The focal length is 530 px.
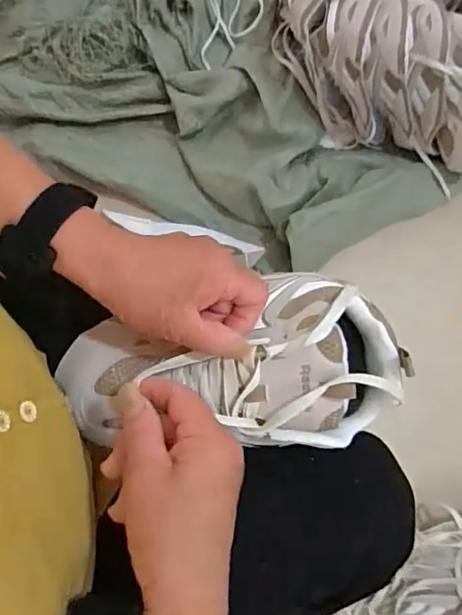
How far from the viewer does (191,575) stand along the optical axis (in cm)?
25.6

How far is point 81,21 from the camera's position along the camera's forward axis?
81.3 centimetres

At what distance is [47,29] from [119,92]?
156mm

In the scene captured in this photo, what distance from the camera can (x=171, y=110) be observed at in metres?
0.826

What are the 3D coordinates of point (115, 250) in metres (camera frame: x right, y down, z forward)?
(-0.071, -0.036, 0.320)

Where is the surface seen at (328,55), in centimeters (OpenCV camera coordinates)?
(13.2, -35.1, 73.4)

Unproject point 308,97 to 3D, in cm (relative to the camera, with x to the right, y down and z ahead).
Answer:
(11.8, -33.2, 83.0)

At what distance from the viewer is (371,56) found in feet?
2.317

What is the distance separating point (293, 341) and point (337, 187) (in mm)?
495

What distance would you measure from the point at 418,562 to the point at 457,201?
1.742ft

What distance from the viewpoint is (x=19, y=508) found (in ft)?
0.889

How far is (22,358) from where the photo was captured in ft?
1.045

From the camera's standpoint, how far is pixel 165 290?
0.324 meters

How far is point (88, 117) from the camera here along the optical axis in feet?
2.678

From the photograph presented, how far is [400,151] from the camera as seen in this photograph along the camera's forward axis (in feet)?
2.752

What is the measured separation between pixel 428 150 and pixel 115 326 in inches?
24.56
